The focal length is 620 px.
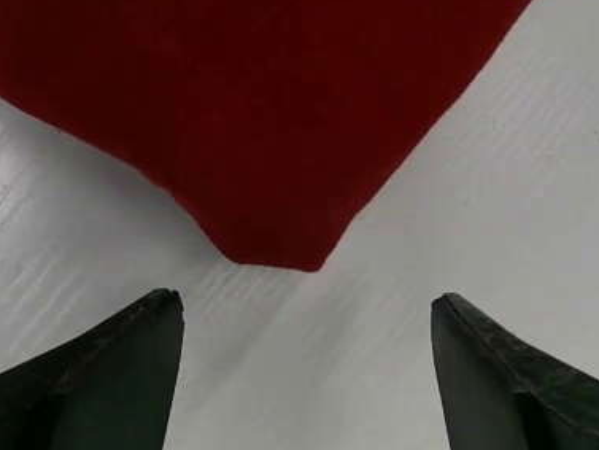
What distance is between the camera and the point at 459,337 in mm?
116

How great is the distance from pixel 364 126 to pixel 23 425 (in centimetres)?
10.9

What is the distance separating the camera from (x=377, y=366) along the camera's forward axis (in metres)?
0.199

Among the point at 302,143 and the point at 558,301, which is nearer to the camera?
the point at 302,143

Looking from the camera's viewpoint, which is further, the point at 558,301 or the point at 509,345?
the point at 558,301

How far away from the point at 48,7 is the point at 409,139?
0.091 meters

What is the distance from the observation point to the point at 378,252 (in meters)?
0.185

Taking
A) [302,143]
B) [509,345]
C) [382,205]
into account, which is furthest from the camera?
[382,205]

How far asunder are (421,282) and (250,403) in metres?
0.065

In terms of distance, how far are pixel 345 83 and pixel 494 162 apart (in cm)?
6.1

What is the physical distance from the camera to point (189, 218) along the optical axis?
16.6cm

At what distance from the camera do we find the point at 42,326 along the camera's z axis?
164 millimetres

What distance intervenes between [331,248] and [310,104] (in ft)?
0.141

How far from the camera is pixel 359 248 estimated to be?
0.183 meters

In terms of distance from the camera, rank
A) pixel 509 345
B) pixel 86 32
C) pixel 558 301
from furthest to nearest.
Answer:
pixel 558 301
pixel 86 32
pixel 509 345

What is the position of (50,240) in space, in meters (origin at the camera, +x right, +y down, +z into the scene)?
(-0.062, 0.004, 0.158)

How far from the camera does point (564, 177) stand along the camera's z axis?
0.196m

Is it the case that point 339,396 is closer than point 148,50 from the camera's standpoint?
No

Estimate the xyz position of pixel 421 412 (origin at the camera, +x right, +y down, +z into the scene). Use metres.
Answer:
(0.042, 0.064, 0.211)

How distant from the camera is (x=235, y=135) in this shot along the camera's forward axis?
0.150 m

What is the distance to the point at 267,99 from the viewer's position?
15.0 centimetres

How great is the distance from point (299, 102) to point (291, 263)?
4.4 cm

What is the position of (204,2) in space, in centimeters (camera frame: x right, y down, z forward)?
(-2.1, -4.9, 13.9)
